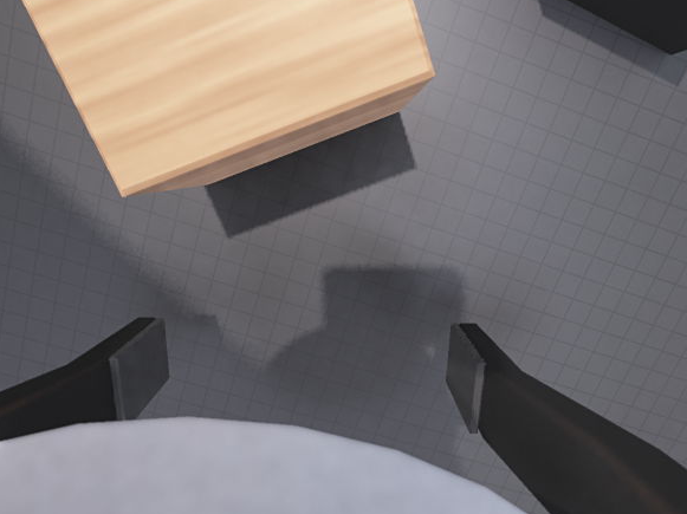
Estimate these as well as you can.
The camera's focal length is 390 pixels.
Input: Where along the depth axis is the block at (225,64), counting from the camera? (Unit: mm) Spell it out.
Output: eighty-one millimetres
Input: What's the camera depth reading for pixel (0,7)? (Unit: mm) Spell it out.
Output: one hundred thirty-two millimetres
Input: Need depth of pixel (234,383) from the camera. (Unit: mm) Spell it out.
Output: one hundred sixty-four millimetres
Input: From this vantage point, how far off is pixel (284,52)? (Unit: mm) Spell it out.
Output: eighty millimetres
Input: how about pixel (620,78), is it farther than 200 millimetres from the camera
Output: nope
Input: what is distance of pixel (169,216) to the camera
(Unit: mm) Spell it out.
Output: one hundred forty-eight millimetres
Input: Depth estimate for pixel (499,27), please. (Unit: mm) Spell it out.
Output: one hundred thirty-two millimetres
